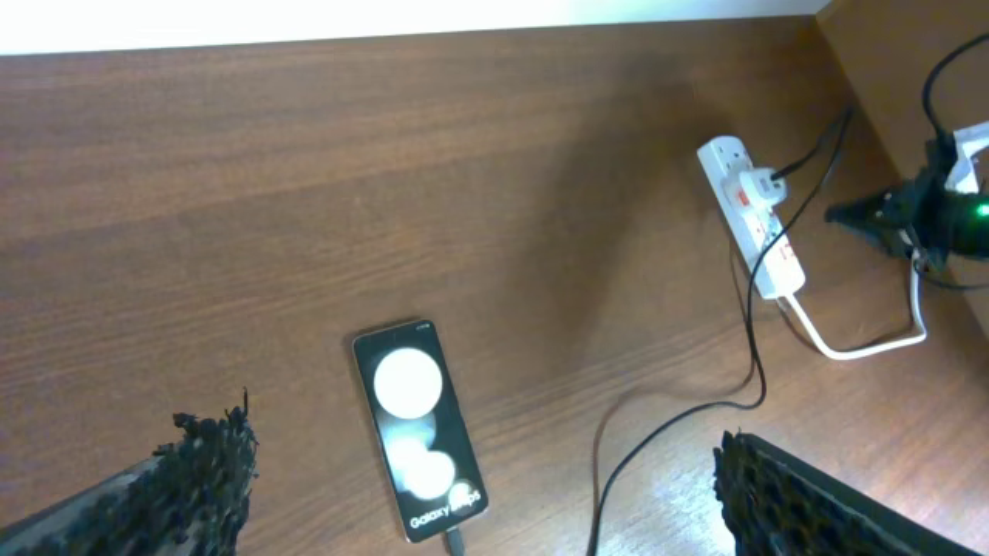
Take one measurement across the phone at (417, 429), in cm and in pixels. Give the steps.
Actual size: about 6.8 cm
Opposite edges: (379, 440), (461, 417)
Size in the image = sqrt((461 - 379)^2 + (440 - 417)^2) = 85 px
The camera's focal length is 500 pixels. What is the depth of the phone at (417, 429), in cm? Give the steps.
Depth = focal length * actual size / size in the image = 500 * 6.8 / 85 = 40.0 cm
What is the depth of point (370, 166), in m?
0.461
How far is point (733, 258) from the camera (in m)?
0.604
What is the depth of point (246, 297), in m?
0.391
